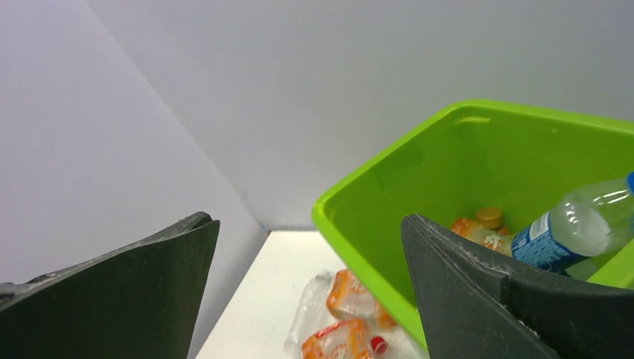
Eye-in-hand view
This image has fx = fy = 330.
Prompt: For a narrow frame that holds only half the photo, left or right, which half should go in so the blue-capped bottle at x=584, y=228 is included?
Response: right

Prompt: If the camera were rotated 180 degrees about its viewing axis, would the blue-capped bottle at x=584, y=228 appear to the left of the gripper?
Response: yes

